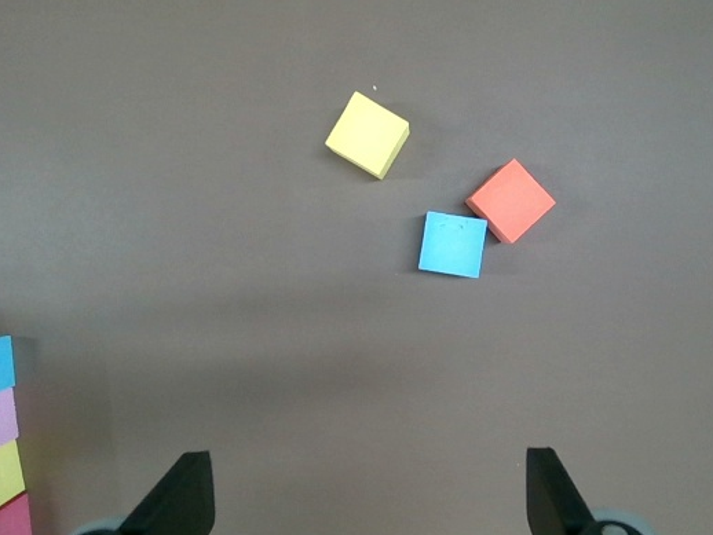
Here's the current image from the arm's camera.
If the orange cube seen at (514, 201) were picked up and set down at the yellow cube seen at (369, 135), it would have traveled across the image to the left.
Looking at the image, the yellow cube seen at (369, 135) is positioned relative to the light blue block seen at (452, 249) in this vertical direction: up.
Measured along the camera's axes, the move that sends the orange cube seen at (514, 201) to where the light blue block seen at (452, 249) is comes to 0.061 meters left, 0.047 meters down and 0.006 meters forward.
